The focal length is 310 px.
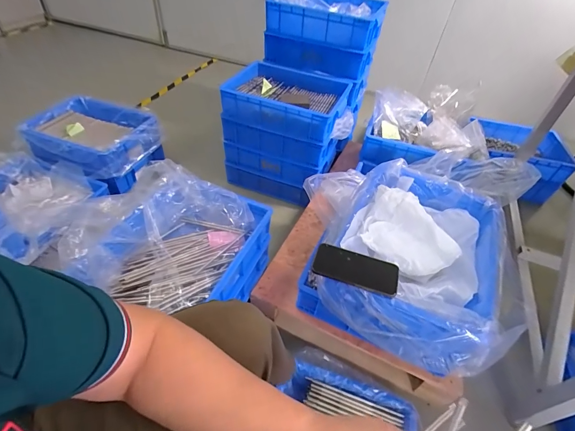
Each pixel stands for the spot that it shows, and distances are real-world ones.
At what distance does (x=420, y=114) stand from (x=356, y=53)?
1.000 feet

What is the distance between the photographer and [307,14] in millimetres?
1024

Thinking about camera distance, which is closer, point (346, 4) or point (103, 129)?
point (346, 4)

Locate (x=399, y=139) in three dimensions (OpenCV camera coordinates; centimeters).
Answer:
(38.9, -26.6, 109.3)

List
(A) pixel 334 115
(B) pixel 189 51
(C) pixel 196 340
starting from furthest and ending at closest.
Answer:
(B) pixel 189 51 > (A) pixel 334 115 > (C) pixel 196 340

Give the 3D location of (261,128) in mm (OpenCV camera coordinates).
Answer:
(-91, -307, 1105)

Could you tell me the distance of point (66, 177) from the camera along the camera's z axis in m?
1.20

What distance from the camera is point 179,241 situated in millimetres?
826

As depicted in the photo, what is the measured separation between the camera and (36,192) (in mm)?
1180

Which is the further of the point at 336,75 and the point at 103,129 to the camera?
the point at 103,129

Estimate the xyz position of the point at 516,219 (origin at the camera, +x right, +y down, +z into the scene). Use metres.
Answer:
(0.837, 0.015, 1.147)

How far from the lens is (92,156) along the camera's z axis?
116.3cm

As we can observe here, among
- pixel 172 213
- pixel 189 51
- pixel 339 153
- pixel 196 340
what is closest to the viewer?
pixel 196 340

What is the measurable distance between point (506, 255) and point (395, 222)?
239 millimetres

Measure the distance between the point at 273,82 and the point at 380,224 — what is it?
751 mm

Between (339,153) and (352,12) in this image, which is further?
(339,153)

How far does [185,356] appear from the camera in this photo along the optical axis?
32.5cm

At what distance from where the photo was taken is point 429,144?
1.07 meters

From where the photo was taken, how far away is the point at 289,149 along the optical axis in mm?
1118

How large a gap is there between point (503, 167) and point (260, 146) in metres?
0.79

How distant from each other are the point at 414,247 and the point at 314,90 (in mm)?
734

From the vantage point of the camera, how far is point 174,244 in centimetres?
81.4

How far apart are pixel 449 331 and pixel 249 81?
3.368 ft
